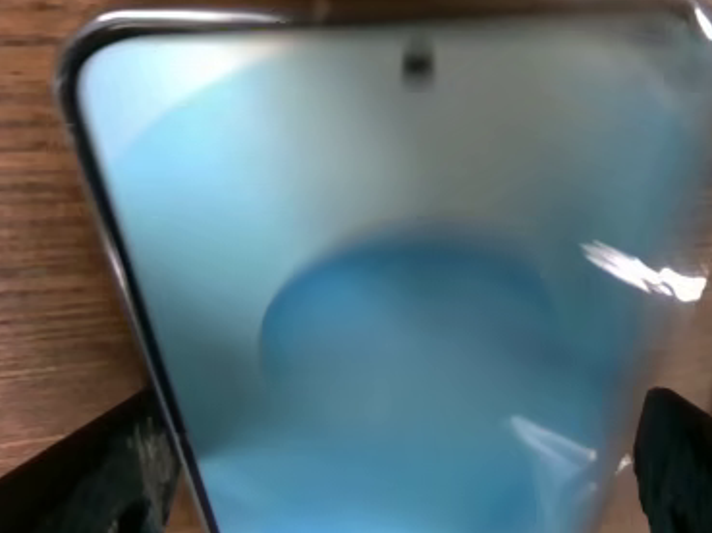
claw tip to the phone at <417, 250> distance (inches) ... 1.3
